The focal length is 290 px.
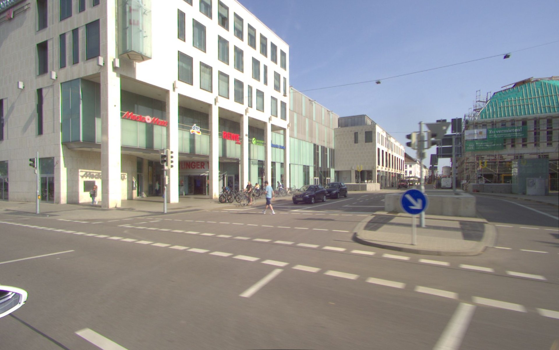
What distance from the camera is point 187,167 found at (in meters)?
35.1

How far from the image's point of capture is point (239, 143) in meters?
32.3

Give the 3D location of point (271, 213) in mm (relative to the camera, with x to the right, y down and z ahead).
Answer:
(-415, 1653, 14826)

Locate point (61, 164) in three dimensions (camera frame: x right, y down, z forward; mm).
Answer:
(-17058, -1173, 22348)

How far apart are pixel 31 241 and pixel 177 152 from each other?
17.2 metres

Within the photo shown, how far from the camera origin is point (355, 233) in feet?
29.1

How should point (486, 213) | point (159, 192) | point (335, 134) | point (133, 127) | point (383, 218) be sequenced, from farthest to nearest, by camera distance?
point (335, 134) → point (159, 192) → point (133, 127) → point (486, 213) → point (383, 218)

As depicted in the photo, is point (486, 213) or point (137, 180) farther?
point (137, 180)

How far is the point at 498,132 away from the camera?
174 feet

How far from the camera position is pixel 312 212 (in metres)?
16.0

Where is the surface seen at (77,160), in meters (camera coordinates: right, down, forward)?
(-16.49, -1.54, 23.35)

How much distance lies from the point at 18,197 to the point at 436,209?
107 ft

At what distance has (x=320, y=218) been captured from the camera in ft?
41.9

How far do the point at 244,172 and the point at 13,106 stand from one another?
21924 mm

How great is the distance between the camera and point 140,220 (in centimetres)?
1334

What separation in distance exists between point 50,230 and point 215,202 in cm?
1481

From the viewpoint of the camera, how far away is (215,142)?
28894 mm

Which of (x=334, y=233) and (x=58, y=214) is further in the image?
(x=58, y=214)

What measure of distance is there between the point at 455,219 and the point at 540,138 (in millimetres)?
55787

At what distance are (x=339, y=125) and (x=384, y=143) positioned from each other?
12859mm

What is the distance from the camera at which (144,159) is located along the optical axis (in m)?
31.9

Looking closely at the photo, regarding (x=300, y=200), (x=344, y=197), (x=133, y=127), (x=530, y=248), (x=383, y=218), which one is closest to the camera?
(x=530, y=248)
